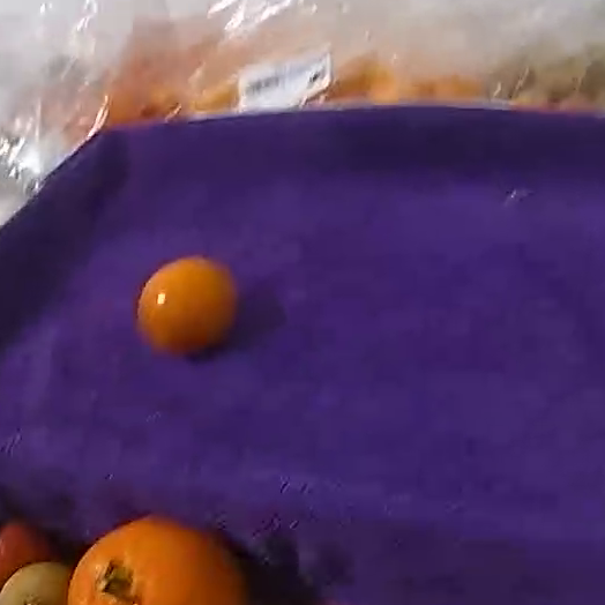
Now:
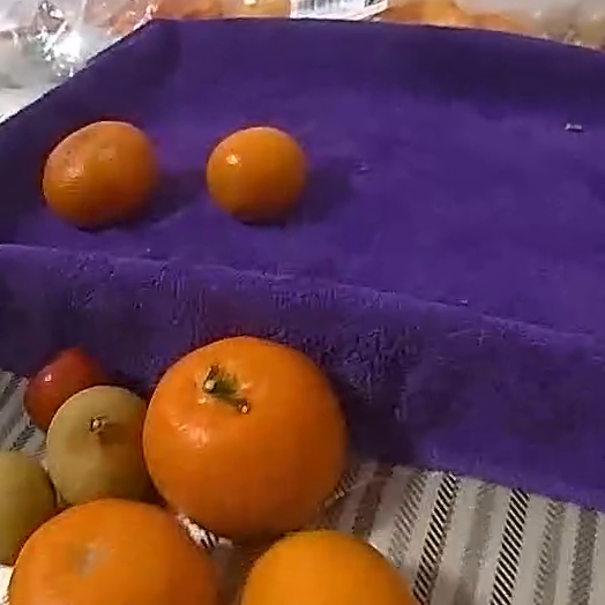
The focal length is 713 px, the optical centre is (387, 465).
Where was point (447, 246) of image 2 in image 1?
[372, 366]
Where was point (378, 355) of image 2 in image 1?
[266, 529]
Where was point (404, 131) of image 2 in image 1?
[343, 228]
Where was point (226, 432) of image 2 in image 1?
out of view
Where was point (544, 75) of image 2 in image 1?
[482, 146]
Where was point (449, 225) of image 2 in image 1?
[377, 340]
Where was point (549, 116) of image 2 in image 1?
[491, 188]
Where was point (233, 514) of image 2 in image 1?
out of view
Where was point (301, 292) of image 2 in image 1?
[189, 477]
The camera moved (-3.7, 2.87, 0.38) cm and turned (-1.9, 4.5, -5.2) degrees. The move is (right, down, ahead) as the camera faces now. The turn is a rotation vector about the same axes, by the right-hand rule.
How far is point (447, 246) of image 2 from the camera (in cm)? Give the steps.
In image 1: (372, 366)
Lens distortion: too large to triangulate
Estimated depth ≈ 21.0 cm
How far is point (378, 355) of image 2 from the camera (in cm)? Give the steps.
In image 1: (266, 529)
Lens distortion: small
With the camera's turn undone = (266, 529) rotated by (1.9, -4.5, 5.2) degrees = (204, 492)
Parallax in x = 204 - 378 = -174 px
Pixels from centre = 204 - 387 = -183 px
Depth = (focal length * move right - pixels from centre * move ahead) / parallax = (713 * (-3.7) - (-183) * 0.38) / (-174) = (-2638.1 - (-69.54)) / (-174) = -2568.56 / (-174) = 14.8 cm
